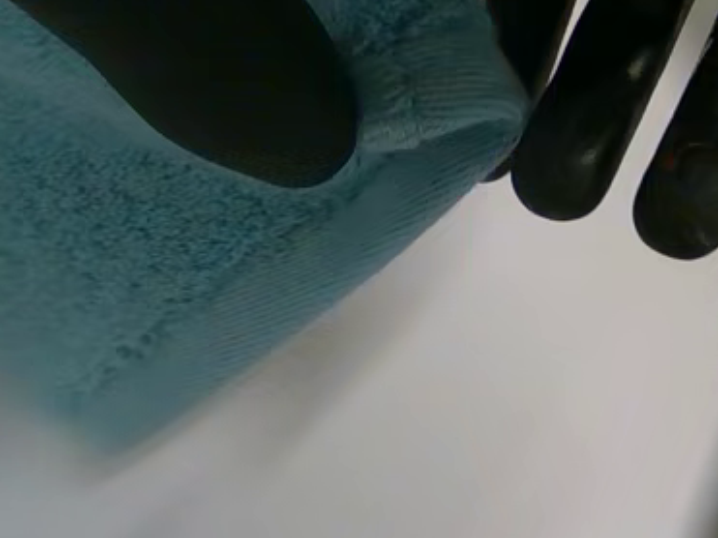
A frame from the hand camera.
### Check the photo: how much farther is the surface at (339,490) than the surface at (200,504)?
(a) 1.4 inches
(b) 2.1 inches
(a) 1.4 inches

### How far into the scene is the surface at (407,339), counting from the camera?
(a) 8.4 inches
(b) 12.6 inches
(b) 12.6 inches

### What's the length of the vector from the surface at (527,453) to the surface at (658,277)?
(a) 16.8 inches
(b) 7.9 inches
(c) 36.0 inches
(b) 7.9 inches

